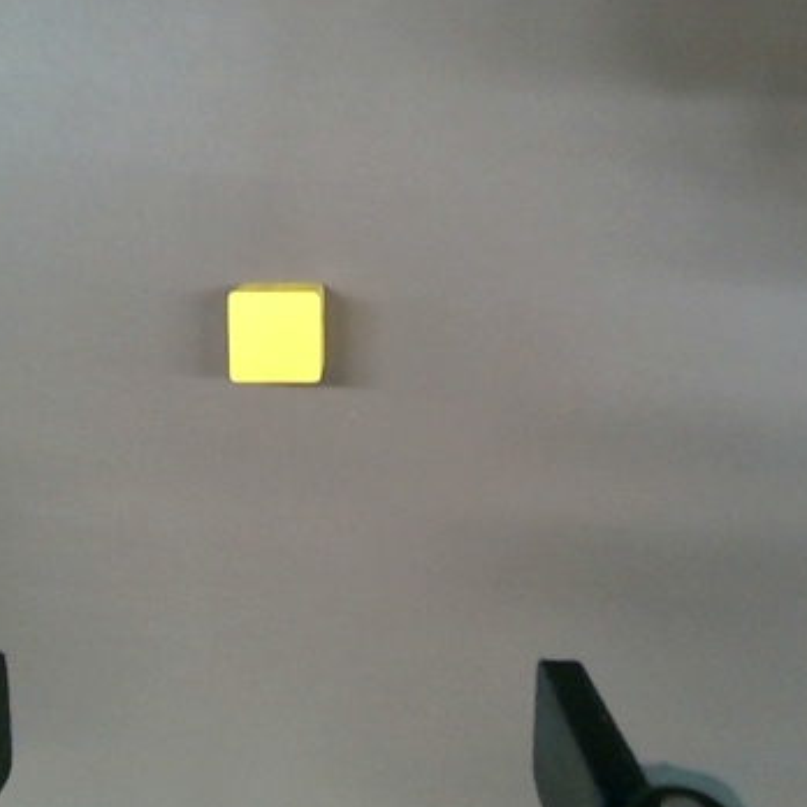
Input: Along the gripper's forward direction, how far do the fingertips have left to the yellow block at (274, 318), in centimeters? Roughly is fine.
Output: Still 33 centimeters.
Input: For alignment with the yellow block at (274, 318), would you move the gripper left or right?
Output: Looks like left.
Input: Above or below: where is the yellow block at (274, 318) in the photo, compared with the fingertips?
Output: In the photo, the yellow block at (274, 318) is above the fingertips.
